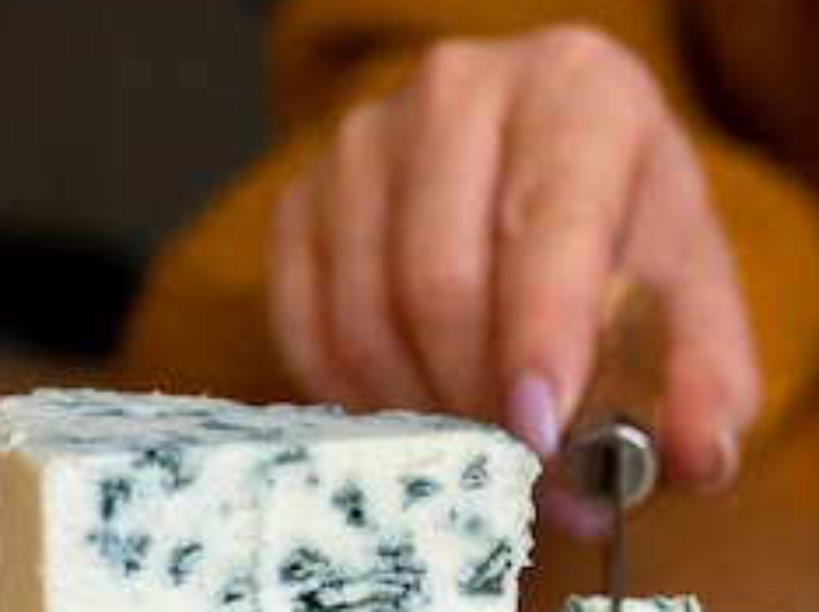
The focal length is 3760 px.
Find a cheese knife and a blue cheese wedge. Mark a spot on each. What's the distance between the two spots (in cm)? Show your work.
Cheese knife: at (621, 417), depth ≈ 73.3 cm
Blue cheese wedge: at (246, 585), depth ≈ 67.2 cm
Offset across the image ≈ 7.9 cm
Depth offset = 73.3 - 67.2 = 6.1 cm
Distance = √(offset across the image² + depth offset²) = √(7.9² + 6.1²) = 10.0 cm
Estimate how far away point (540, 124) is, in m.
0.833
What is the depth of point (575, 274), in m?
0.779
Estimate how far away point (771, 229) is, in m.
1.024
